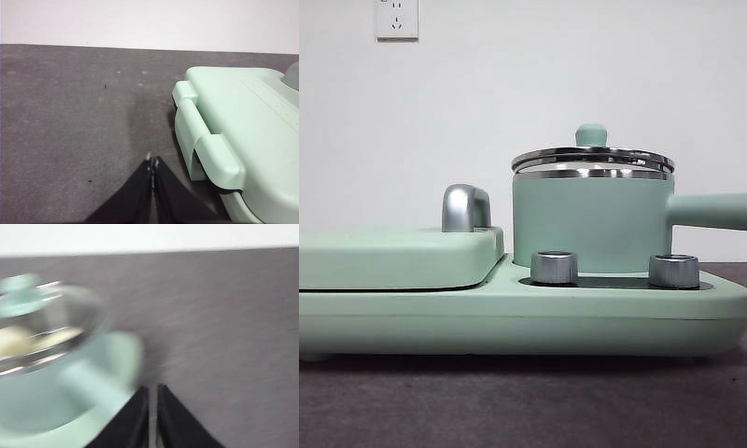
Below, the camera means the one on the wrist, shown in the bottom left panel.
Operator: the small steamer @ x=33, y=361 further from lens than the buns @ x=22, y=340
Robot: No
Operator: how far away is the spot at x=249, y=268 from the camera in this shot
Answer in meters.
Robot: 0.681 m or so.
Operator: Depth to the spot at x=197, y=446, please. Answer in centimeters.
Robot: Close to 8.3 cm.
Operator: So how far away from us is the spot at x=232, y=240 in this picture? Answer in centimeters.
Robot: The camera is 75.4 cm from the spot at x=232, y=240.
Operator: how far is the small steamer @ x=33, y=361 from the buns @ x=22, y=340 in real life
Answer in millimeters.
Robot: Around 79 mm.
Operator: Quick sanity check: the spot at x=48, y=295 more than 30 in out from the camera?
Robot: No
